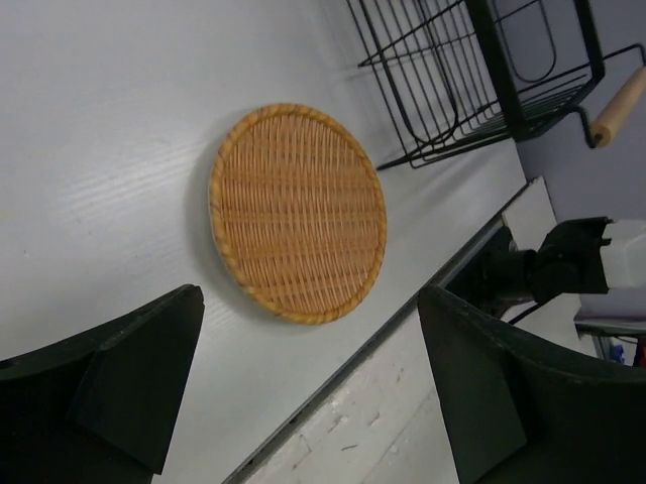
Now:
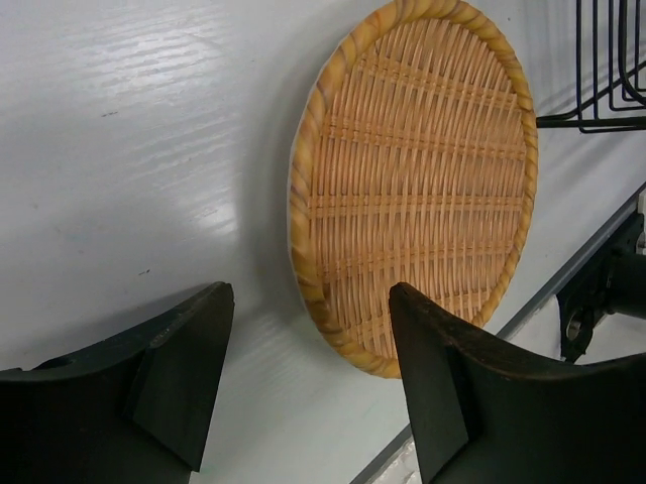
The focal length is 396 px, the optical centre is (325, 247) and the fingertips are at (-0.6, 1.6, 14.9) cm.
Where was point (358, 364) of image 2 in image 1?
[268, 308]
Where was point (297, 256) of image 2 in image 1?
[218, 240]
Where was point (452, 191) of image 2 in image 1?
[324, 210]
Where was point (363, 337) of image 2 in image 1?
[272, 295]
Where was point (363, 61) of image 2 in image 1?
[244, 139]
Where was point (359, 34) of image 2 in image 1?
[238, 127]
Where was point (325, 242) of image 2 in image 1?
[237, 236]
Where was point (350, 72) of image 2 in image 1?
[237, 145]
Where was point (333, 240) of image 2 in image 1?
[242, 236]
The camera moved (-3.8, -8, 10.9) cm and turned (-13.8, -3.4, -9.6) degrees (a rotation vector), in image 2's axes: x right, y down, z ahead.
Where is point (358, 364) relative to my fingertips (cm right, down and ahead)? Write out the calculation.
Same point in image 1: (268, 308)
Lens distortion: small
With the camera's turn undone = (268, 308) rotated by (13.8, 3.4, 9.6) degrees = (291, 204)
Disparity in y = 204 − 364 = -160 px
Pixels from centre = 204 − 247 = -43 px
Depth = (focal length × move down − pixels from centre × move ahead) / disparity = (396 × (-8) − (-43) × 10.9) / (-160) = (-3168 − (-468.7)) / (-160) = -2699.3 / (-160) = 16.9 cm
Right of the camera = (x − centre x) × depth / focal length = (358 − 325) × 16.9 / 396 = 1.4 cm
Down from the camera = (y − centre y) × depth / focal length = (364 − 247) × 16.9 / 396 = 5.0 cm
Offset = (right, down, depth) − fingertips = (1.4, 5.0, 16.9) − (-0.6, 1.6, 14.9) = (2.0, 3.4, 2.0) cm
Would closing now pinch that exact spot? no
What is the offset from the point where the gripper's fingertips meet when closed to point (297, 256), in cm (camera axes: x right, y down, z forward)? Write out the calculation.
Same point in image 1: (218, 240)
Lens distortion: small
With the camera's turn undone = (218, 240) rotated by (13.8, 3.4, 9.6) degrees = (250, 127)
Disparity in y = 127 − 256 = -129 px
Pixels from centre = 127 − 247 = -120 px
Depth = (focal length × move down − pixels from centre × move ahead) / disparity = (396 × (-8) − (-120) × 10.9) / (-129) = (-3168 − (-1308)) / (-129) = -1860 / (-129) = 14.4 cm
Right of the camera = (x − centre x) × depth / focal length = (297 − 325) × 14.4 / 396 = -1.0 cm
Down from the camera = (y − centre y) × depth / focal length = (256 − 247) × 14.4 / 396 = 0.3 cm
Offset = (right, down, depth) − fingertips = (-1.0, 0.3, 14.4) − (-0.6, 1.6, 14.9) = (-0.4, -1.3, -0.5) cm
Would closing now pinch that exact spot? maybe
